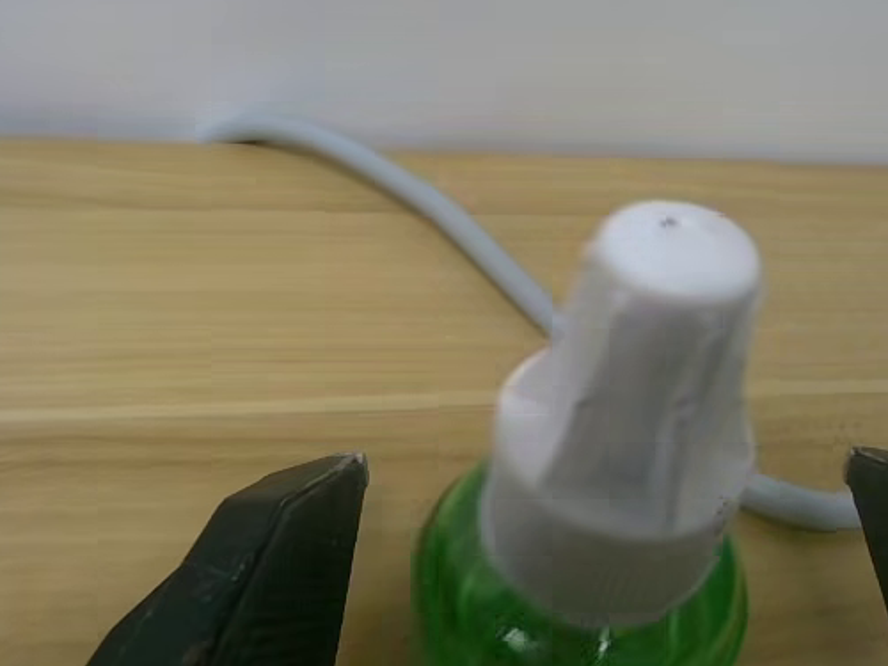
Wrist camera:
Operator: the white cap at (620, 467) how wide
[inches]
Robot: 1.0 inches, roughly.
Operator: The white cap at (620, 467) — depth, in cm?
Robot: Looks like 6.1 centimeters.
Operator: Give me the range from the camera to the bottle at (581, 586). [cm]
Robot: It's 7.1 centimeters away.
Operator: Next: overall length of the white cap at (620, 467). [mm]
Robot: Around 43 millimeters long.
